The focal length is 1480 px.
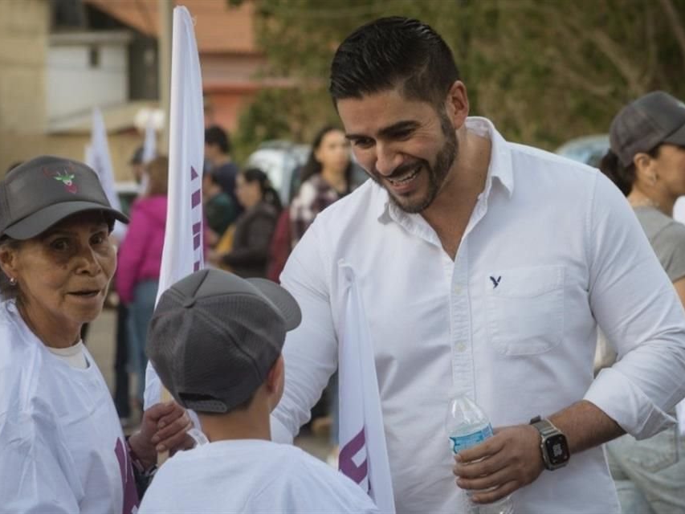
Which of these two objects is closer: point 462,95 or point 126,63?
point 462,95

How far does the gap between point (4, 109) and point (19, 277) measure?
23.7 m

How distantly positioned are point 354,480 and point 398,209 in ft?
2.45

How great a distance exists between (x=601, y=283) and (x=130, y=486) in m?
1.31

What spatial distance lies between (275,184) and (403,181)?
18.6 metres

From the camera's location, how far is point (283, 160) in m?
22.8

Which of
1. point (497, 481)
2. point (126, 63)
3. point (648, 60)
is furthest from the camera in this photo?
point (126, 63)

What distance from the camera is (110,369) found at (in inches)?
585

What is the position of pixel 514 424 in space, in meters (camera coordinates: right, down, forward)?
(0.44, 0.43, 3.76)

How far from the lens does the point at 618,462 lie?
5218 mm

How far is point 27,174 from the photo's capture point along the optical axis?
12.2 ft

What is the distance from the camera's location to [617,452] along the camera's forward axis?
5187 mm

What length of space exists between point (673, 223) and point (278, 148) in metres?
21.0

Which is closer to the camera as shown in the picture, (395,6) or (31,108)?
(395,6)

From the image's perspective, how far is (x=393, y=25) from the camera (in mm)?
3832

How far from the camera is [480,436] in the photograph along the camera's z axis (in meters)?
3.58

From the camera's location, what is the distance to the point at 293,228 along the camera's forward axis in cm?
1082

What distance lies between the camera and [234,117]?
56738mm

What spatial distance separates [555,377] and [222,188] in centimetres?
983

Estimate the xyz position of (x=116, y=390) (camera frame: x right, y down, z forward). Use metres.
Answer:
(-1.78, 1.05, 11.61)

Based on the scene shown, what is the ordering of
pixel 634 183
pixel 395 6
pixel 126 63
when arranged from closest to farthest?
1. pixel 634 183
2. pixel 395 6
3. pixel 126 63

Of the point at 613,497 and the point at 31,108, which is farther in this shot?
the point at 31,108

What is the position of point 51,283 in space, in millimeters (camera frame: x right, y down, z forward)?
(-728, 65, 3685)
